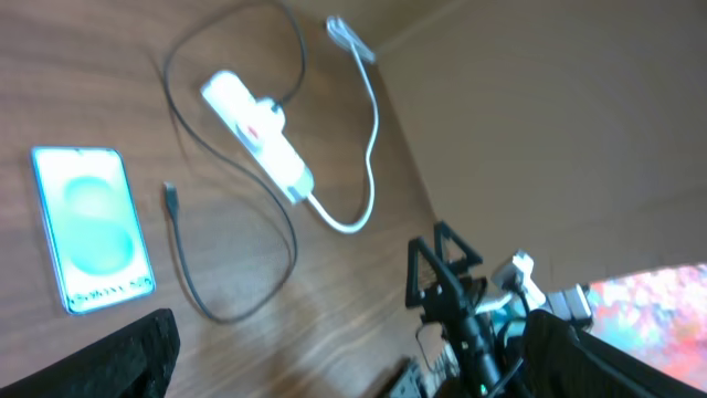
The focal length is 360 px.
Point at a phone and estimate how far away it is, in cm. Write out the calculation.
Pixel: (90, 215)
Edge pixels: (69, 147), (111, 304)
Apparent span = sqrt((111 - 69)^2 + (304 - 147)^2) = 163 px
Real span ≈ 14.7 cm
Distance = focal length * real span / apparent span = 360 * 14.7 / 163 = 32.5 cm
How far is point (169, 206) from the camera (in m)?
0.39
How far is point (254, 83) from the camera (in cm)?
57.3
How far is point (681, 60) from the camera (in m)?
0.72
